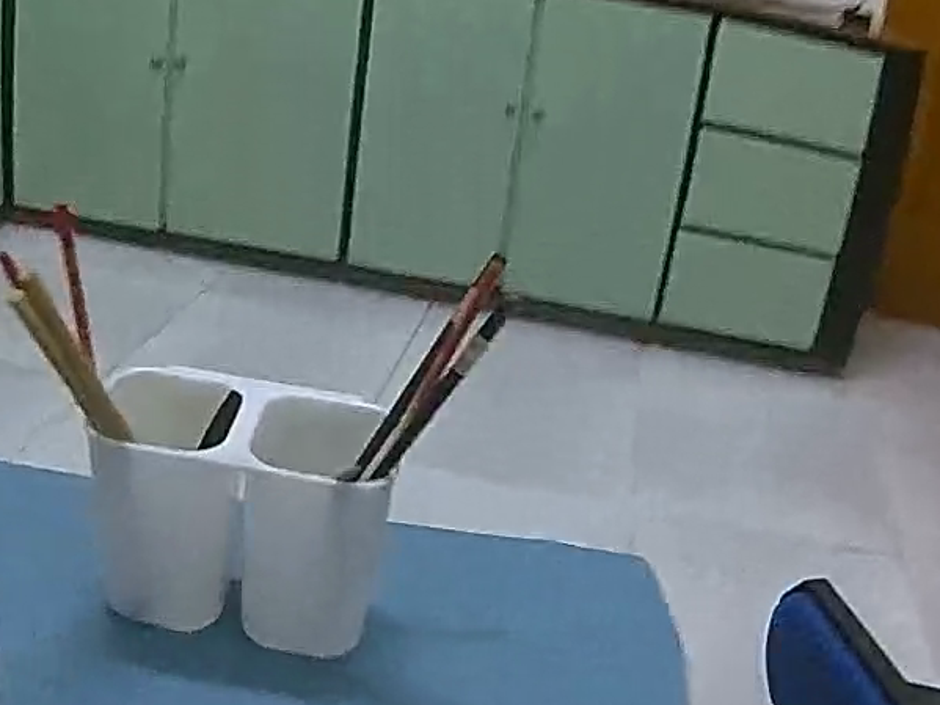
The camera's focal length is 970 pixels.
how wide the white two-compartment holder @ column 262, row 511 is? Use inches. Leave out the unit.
5.7
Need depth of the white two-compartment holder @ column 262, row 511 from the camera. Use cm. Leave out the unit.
44.7
